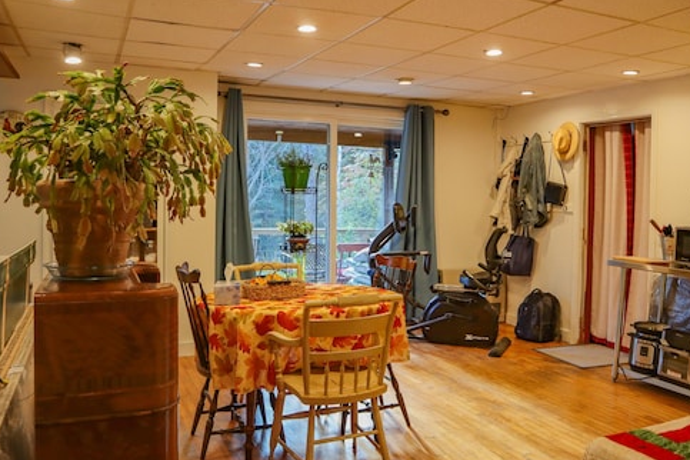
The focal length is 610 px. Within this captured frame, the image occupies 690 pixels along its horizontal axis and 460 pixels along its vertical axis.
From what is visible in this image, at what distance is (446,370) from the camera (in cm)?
475

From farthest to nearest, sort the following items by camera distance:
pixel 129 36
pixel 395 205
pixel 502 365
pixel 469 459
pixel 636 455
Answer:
pixel 395 205, pixel 502 365, pixel 129 36, pixel 469 459, pixel 636 455

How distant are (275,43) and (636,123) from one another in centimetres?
330

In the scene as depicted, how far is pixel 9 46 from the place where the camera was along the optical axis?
436 centimetres

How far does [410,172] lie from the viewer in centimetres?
633

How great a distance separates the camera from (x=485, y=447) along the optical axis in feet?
10.8

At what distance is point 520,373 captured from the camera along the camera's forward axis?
4696mm

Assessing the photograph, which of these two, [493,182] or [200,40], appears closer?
[200,40]

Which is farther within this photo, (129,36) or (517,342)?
(517,342)

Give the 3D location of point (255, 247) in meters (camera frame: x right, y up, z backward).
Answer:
(-0.85, -0.17, -5.89)

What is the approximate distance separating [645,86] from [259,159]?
3557mm

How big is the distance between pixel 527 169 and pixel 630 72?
1.70 m

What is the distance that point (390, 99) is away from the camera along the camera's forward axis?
20.9ft

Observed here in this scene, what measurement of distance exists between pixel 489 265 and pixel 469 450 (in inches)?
112

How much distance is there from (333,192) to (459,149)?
60.2 inches

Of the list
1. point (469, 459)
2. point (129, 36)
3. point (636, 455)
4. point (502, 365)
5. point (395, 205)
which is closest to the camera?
point (636, 455)

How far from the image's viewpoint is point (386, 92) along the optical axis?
601 cm

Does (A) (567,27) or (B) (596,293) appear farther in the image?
(B) (596,293)

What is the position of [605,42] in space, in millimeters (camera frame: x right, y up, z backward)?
(1648, 1191, -3739)

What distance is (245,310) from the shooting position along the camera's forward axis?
3049 millimetres

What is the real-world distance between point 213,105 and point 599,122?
3467 mm

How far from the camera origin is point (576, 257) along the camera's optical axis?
226 inches

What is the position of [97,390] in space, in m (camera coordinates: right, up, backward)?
(-0.56, -0.36, -1.45)
